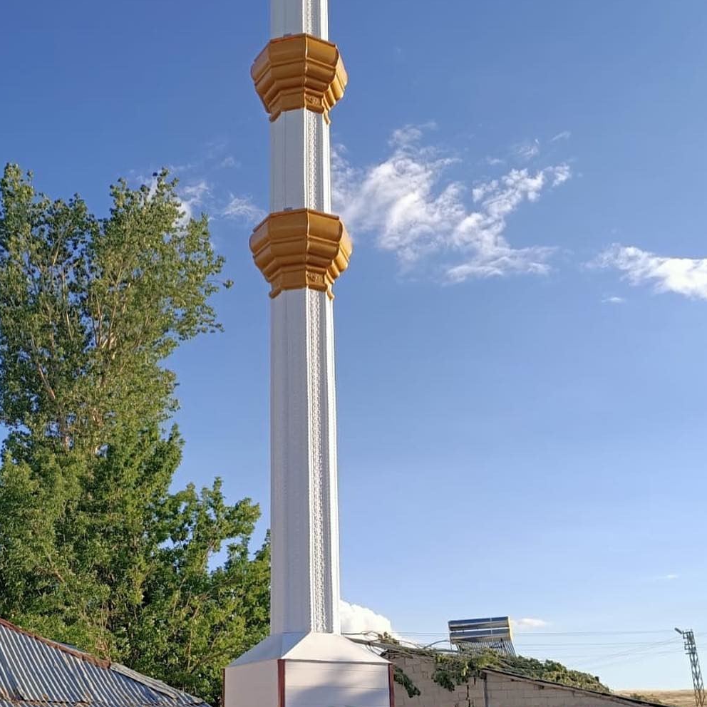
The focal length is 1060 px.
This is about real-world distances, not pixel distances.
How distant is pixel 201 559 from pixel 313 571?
8.26 meters

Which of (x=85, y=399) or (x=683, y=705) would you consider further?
(x=683, y=705)

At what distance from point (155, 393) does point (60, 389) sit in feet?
9.67

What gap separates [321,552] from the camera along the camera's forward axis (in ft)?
55.3

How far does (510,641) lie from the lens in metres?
30.9

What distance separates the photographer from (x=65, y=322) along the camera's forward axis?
88.1 ft

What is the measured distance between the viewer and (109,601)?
23378 mm

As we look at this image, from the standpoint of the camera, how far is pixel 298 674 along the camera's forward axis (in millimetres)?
15446

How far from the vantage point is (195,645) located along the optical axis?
22.8 meters

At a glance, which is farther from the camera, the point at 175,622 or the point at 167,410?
the point at 167,410

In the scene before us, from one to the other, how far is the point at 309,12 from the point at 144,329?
11.1 metres

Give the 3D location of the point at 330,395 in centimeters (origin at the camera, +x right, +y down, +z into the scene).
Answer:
(-39, 71, 1782)

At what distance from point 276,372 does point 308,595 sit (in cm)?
379

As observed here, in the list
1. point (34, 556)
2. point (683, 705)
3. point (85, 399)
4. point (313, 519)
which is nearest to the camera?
point (313, 519)

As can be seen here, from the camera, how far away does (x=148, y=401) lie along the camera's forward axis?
28.4m

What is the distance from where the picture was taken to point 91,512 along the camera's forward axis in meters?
23.8

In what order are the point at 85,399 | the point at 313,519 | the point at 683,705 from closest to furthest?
the point at 313,519, the point at 85,399, the point at 683,705

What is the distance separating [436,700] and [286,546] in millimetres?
6923

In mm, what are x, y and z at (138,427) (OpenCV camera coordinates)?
(-5523, 1896, 27047)

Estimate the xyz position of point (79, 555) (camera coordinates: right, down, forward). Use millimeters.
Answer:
(-5896, 4345, 22688)

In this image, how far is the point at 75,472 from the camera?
927 inches

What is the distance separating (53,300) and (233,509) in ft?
23.8
